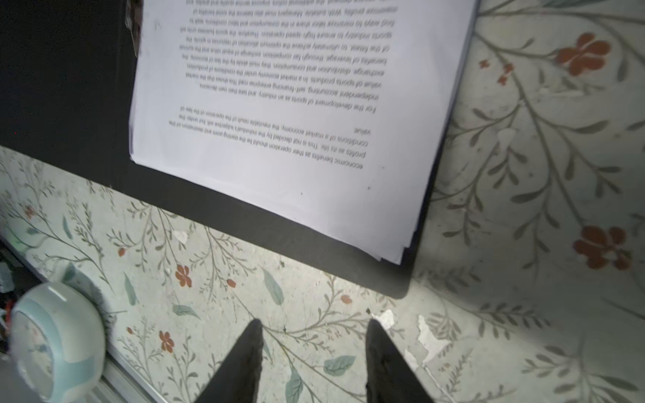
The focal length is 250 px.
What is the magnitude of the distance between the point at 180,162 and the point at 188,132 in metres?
0.023

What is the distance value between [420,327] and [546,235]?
0.072 metres

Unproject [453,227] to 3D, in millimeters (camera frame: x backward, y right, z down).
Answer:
(-127, 65, 12)

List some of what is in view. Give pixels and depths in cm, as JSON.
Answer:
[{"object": "files", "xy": [280, 110], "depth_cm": 15.0}, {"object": "small clock", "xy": [55, 341], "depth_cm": 21.2}]

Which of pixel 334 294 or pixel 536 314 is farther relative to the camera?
pixel 334 294

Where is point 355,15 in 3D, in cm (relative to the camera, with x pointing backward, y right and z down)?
(-12.8, 1.7, -9.1)

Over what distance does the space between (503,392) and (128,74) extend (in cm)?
31.4

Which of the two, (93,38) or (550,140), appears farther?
(93,38)

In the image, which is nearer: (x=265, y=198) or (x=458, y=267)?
(x=458, y=267)

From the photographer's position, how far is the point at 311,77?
0.140m

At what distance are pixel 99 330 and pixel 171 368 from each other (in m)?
0.088

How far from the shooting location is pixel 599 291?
0.110m

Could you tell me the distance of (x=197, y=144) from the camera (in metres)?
0.176

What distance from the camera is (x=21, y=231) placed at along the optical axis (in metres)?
0.289

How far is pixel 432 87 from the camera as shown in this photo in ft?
0.388

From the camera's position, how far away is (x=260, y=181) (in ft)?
0.521

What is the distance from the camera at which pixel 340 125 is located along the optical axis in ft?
0.448

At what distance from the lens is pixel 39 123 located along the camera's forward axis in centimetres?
24.9
